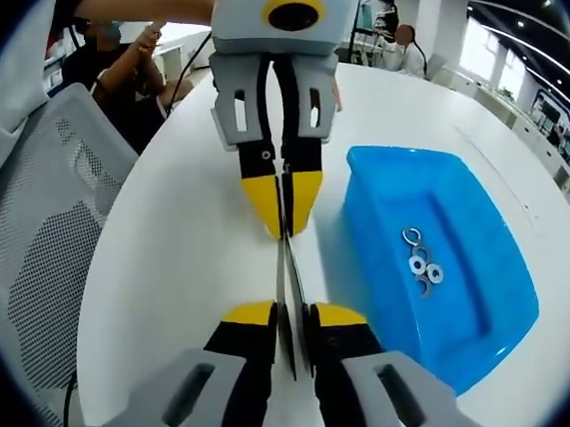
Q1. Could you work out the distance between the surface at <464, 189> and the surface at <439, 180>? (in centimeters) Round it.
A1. approx. 3 centimeters

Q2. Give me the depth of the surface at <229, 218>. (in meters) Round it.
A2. approx. 0.17 meters

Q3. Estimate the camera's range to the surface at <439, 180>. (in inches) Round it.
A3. approx. 6 inches

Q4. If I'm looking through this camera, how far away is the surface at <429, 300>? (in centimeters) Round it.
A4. approx. 12 centimeters

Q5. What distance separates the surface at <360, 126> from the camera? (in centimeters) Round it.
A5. approx. 27 centimeters

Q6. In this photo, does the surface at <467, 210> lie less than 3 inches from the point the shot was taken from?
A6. no

